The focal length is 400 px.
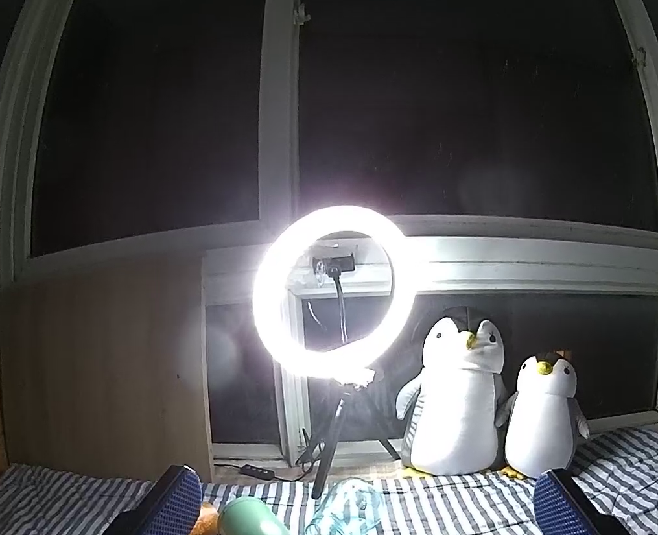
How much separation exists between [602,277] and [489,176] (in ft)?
1.040

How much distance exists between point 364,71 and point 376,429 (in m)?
0.740

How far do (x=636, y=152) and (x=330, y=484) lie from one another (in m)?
1.029

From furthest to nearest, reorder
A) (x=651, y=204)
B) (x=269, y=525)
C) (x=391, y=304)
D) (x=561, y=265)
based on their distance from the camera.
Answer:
(x=651, y=204)
(x=561, y=265)
(x=391, y=304)
(x=269, y=525)

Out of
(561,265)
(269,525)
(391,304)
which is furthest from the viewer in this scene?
(561,265)

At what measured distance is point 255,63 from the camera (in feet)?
2.519

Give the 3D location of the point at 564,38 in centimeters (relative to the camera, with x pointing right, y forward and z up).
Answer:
(55.8, 76.9, 62.4)

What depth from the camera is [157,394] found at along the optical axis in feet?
2.155

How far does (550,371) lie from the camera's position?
56.7 centimetres

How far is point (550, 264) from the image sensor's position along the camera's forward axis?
69.4 centimetres

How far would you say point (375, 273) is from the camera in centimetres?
69.4

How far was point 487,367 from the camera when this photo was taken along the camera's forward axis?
0.632 metres

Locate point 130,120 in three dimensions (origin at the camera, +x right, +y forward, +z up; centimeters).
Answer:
(-44.4, 78.5, 35.0)

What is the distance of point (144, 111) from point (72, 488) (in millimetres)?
783

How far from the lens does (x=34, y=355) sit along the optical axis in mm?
694

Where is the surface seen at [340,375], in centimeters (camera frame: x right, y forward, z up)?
(1.9, 65.1, -17.9)

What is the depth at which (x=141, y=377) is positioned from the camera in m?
0.666

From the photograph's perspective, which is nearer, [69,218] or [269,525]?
[269,525]

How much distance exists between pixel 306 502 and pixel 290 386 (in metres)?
0.231

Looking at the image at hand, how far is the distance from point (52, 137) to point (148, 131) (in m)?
0.309

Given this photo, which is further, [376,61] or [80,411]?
[376,61]

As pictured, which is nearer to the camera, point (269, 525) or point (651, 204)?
point (269, 525)

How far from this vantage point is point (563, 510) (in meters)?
0.077
